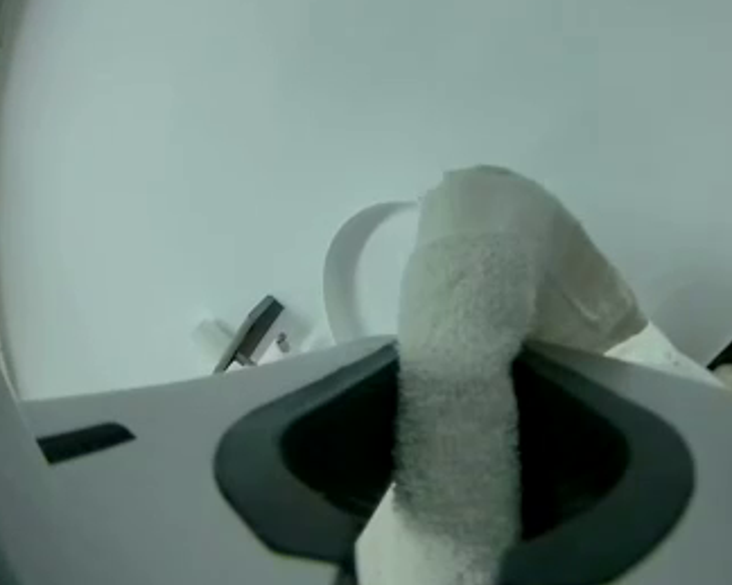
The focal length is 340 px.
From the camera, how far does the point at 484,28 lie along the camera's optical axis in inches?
17.10

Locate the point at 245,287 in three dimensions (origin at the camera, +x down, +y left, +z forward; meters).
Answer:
(-0.003, 0.297, 0.876)

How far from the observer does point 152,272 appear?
97.1cm

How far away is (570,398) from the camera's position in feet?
0.224

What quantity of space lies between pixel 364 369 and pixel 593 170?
625 millimetres

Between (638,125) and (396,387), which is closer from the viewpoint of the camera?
(396,387)

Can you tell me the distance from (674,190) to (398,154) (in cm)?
56.0

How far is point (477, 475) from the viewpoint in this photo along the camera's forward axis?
0.276 feet

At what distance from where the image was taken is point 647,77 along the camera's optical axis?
0.384m

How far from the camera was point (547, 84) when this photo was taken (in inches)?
17.79

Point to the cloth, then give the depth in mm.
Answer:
(466, 394), 84 mm

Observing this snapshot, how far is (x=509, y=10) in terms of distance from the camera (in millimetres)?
404

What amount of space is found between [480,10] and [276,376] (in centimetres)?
62.6

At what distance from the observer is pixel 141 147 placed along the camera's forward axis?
78.6 cm

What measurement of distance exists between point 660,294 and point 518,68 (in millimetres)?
580

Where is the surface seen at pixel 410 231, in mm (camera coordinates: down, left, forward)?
(-93, -67, 528)

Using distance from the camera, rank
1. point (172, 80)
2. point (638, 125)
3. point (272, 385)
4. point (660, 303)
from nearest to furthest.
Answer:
point (272, 385), point (638, 125), point (660, 303), point (172, 80)

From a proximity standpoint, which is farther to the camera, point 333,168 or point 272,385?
point 333,168
